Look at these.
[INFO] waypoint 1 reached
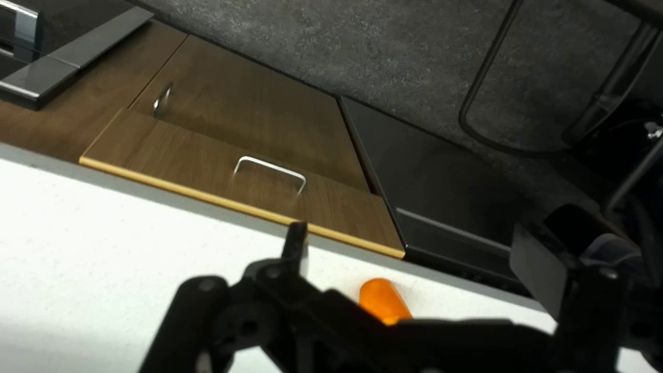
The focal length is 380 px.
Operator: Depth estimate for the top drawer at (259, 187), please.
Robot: 55.9 cm
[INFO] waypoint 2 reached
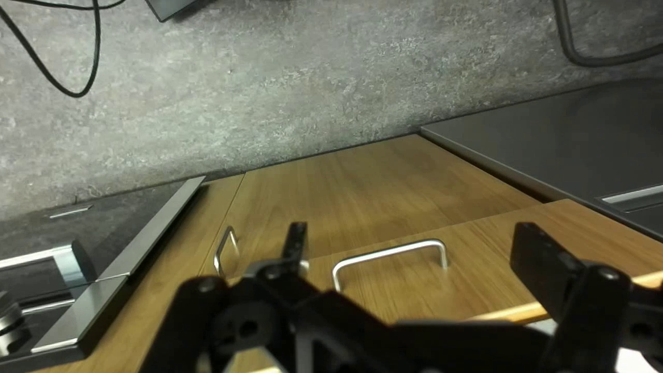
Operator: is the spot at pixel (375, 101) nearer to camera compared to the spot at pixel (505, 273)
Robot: No
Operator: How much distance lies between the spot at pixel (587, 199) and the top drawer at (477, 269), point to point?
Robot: 19.2 cm
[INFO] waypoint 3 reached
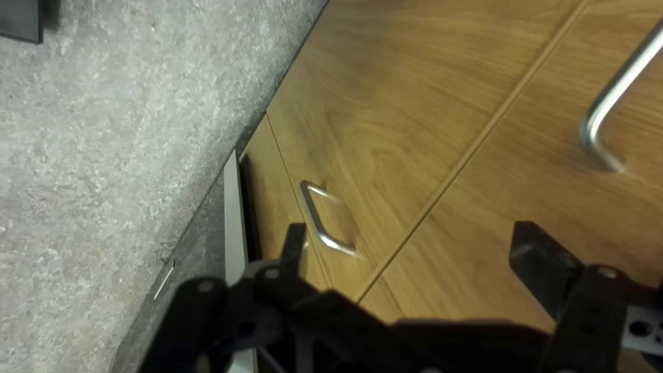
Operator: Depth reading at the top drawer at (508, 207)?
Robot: 18.7 cm
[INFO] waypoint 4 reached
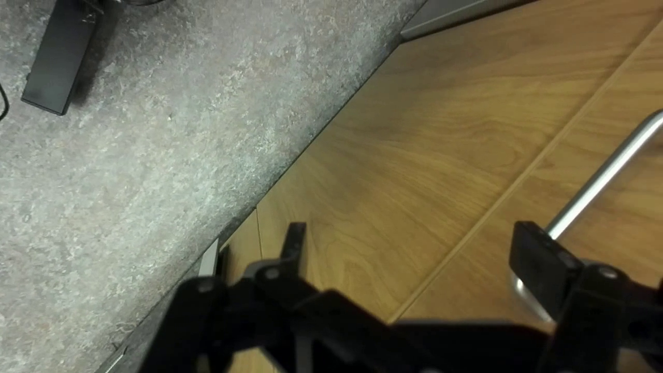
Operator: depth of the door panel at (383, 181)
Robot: 40.9 cm
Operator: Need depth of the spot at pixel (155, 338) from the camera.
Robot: 9.0 cm
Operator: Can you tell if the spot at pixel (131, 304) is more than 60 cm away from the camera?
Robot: Yes
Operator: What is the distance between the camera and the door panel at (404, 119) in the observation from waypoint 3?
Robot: 31.4 cm
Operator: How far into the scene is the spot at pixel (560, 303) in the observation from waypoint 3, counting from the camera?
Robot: 12.8 cm
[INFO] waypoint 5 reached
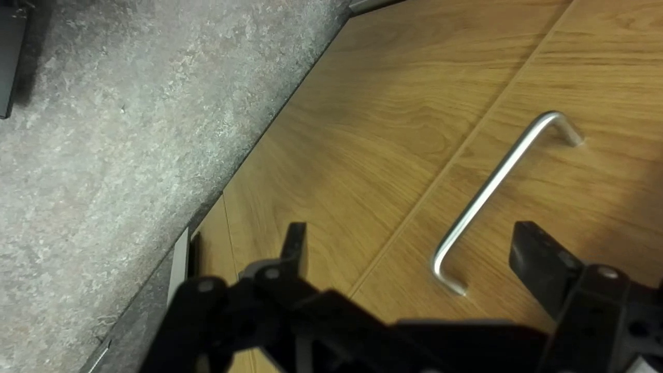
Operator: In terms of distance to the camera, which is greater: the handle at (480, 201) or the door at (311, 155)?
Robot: The door
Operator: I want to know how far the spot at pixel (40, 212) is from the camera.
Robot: 80.2 cm
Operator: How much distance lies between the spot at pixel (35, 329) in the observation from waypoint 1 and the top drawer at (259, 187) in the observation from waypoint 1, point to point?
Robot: 36.7 cm
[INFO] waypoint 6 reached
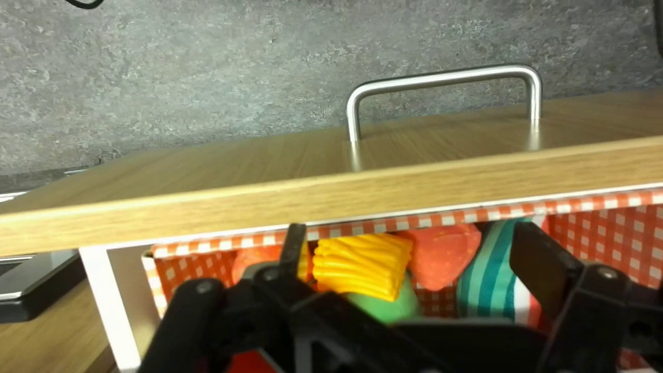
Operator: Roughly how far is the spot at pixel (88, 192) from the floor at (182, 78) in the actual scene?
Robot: 85.1 cm
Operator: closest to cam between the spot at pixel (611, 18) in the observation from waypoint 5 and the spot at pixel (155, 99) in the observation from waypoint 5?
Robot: The spot at pixel (611, 18) in the observation from waypoint 5
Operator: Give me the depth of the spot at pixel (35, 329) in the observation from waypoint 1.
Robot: 53.2 cm
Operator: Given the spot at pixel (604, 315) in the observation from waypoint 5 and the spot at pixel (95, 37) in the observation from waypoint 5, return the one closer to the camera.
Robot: The spot at pixel (604, 315) in the observation from waypoint 5
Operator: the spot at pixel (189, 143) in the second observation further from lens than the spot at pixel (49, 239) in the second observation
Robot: Yes
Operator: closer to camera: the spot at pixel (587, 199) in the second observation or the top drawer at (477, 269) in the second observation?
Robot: The top drawer at (477, 269) in the second observation
